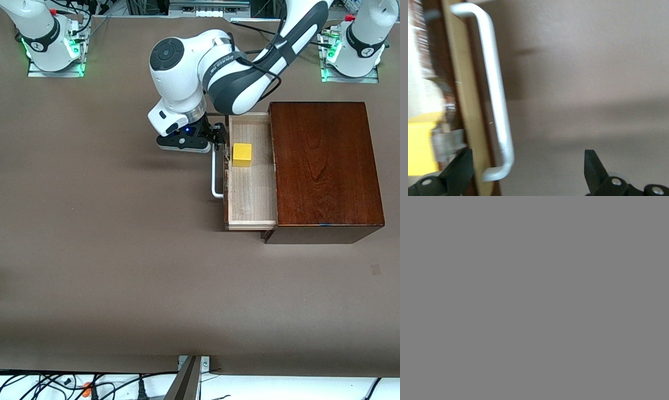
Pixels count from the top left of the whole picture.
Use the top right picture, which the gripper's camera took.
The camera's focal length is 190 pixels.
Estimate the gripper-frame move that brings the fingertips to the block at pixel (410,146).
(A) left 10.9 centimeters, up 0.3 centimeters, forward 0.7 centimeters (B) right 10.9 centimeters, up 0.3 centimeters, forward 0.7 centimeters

(A)

